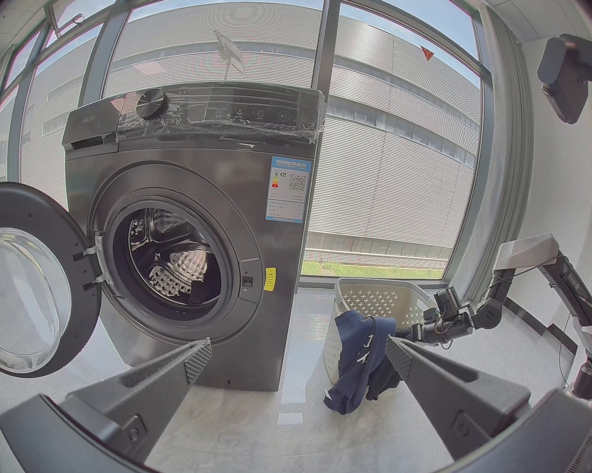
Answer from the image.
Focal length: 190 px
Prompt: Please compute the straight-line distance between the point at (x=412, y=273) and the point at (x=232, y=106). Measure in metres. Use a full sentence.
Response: The distance from the point at (x=412, y=273) to the point at (x=232, y=106) is 1.683 metres.

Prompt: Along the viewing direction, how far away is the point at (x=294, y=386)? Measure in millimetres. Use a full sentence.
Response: Measured from the camera, the point at (x=294, y=386) is 556 millimetres away.

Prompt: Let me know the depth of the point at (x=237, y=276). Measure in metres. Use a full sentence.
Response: From the viewpoint of this photo, the point at (x=237, y=276) is 0.370 metres away.

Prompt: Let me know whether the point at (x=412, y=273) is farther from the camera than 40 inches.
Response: yes

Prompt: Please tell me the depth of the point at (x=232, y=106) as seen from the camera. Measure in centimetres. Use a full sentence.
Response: The point at (x=232, y=106) sits 26.1 centimetres from the camera.

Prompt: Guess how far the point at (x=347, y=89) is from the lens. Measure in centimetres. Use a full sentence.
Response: From where the picture was taken, the point at (x=347, y=89) is about 91.0 centimetres away.

